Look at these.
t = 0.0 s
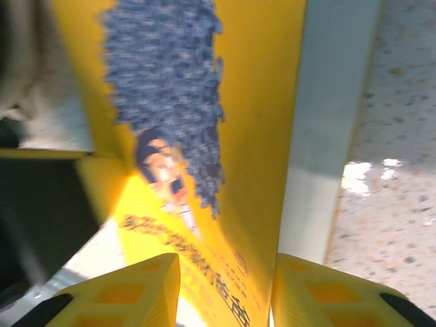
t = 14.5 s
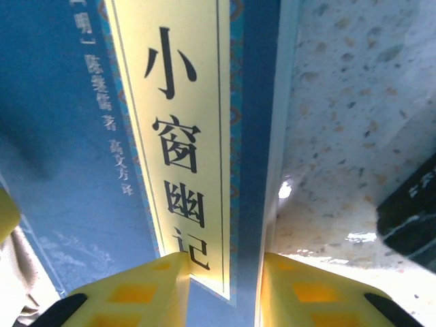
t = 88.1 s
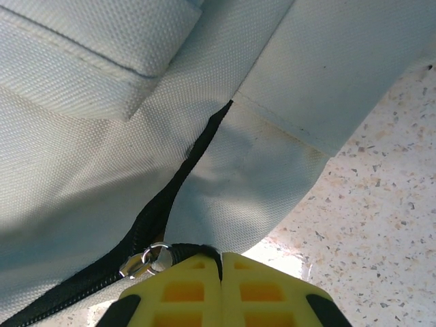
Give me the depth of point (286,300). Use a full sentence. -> Point (286,300) is at a depth of 62 mm.
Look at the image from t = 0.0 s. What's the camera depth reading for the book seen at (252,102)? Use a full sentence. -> The book seen at (252,102) sits 104 mm from the camera.
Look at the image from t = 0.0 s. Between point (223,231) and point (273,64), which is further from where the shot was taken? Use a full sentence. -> Between point (273,64) and point (223,231), the more distant from the lens is point (223,231).
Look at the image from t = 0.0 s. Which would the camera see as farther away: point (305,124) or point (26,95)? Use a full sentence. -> Looking at point (305,124) and point (26,95), the one further back is point (26,95).
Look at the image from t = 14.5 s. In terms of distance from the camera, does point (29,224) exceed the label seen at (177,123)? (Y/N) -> Y
